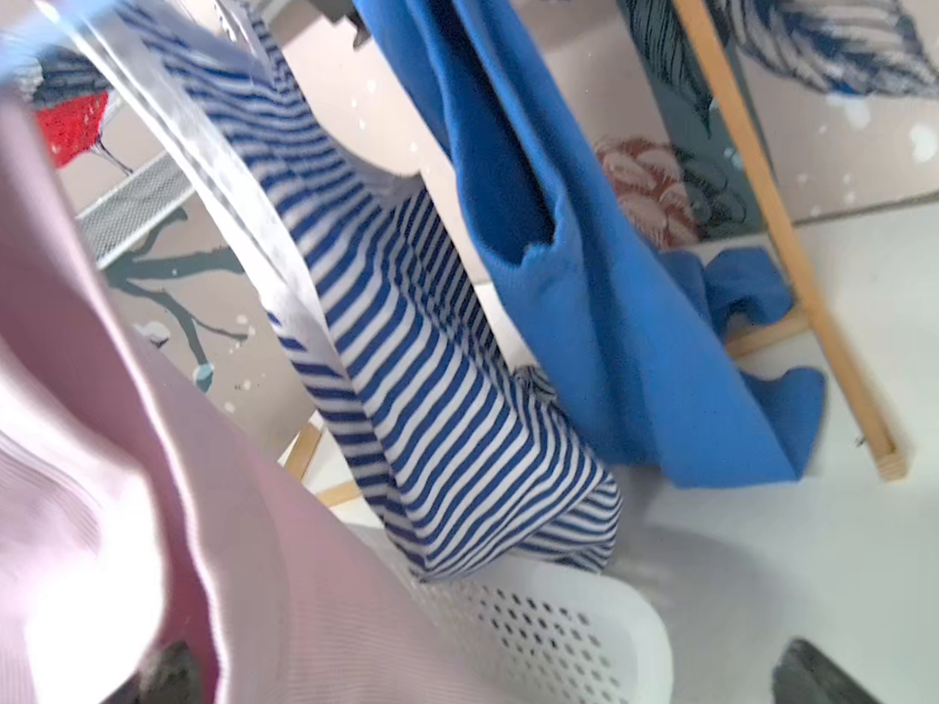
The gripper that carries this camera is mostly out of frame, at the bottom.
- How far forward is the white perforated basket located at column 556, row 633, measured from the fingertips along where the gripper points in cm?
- Still 13.8 cm.
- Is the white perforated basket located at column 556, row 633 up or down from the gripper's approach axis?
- It's down.
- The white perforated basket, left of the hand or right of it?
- I'd say right.
